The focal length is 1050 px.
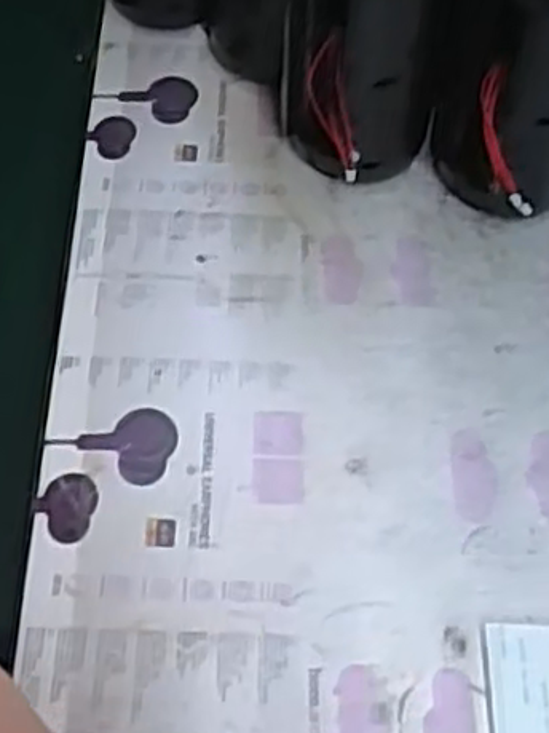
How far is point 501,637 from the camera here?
35.9cm

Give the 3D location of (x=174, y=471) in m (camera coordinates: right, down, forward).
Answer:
(-0.037, 0.038, 0.389)

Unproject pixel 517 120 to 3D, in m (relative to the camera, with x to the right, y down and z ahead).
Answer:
(0.091, -0.092, 0.389)

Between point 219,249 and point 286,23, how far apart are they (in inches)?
4.68

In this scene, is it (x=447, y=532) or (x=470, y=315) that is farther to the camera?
(x=470, y=315)

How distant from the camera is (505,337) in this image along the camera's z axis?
0.42 metres

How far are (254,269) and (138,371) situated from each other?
68 mm

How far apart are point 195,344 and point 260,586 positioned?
0.323ft

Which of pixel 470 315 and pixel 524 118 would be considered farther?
pixel 470 315

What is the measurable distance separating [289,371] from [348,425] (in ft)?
0.10

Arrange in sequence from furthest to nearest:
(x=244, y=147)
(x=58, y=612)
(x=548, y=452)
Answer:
(x=244, y=147) → (x=548, y=452) → (x=58, y=612)

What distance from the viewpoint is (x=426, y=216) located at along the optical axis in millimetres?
456

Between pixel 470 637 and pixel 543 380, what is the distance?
10.7cm

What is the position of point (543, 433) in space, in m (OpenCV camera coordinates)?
(0.101, 0.025, 0.406)

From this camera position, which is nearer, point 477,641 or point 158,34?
point 477,641

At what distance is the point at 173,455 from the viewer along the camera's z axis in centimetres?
39.1

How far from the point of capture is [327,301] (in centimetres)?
43.3

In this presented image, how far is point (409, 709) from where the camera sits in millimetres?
354

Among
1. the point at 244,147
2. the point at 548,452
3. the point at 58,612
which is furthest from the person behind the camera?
the point at 244,147

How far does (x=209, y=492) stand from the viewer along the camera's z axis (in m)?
0.39

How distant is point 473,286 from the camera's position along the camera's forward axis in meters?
0.44

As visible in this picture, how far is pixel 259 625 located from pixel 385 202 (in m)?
0.19

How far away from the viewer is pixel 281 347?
0.42 metres
